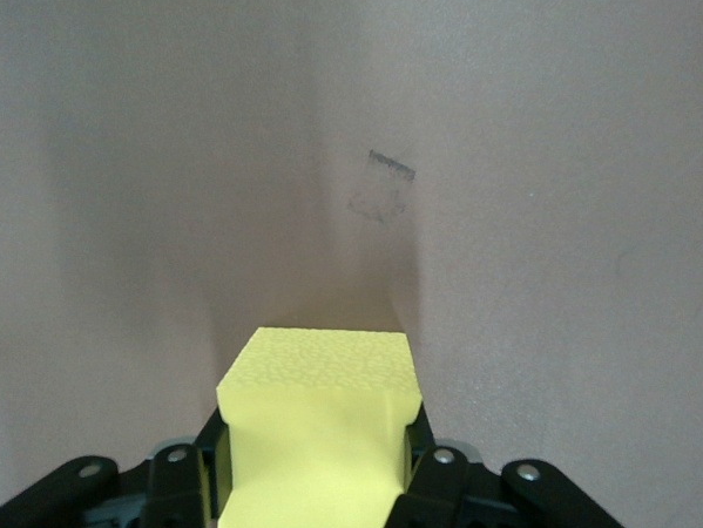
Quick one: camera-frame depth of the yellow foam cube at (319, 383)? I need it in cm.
about 12.9 centimeters
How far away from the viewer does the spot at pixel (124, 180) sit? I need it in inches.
about 7.2 inches
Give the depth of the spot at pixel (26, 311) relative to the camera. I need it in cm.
about 19.0 centimeters
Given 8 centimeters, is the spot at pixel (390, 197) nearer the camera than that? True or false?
false
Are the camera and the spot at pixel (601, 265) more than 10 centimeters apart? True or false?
true
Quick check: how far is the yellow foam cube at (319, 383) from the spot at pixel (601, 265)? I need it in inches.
about 4.9 inches
